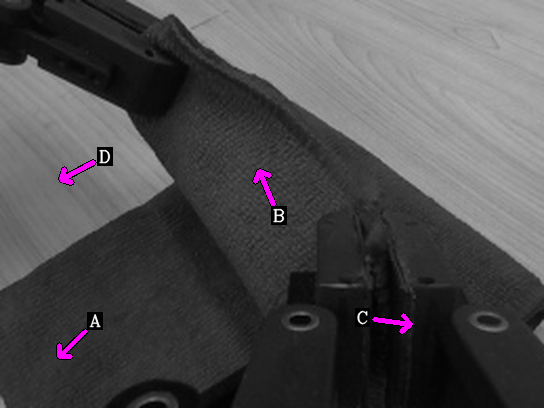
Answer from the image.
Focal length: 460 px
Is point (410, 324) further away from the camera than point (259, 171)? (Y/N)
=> N
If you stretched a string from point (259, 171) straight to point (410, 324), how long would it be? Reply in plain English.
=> Going straight from point (259, 171) to point (410, 324) covers 69 mm.
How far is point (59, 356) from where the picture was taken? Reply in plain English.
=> Point (59, 356) lies at roughly 177 mm from the camera.
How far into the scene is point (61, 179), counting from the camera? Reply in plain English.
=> Point (61, 179) is at a depth of 247 mm.
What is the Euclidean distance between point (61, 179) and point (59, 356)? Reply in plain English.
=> From point (61, 179) to point (59, 356) it is 102 mm.
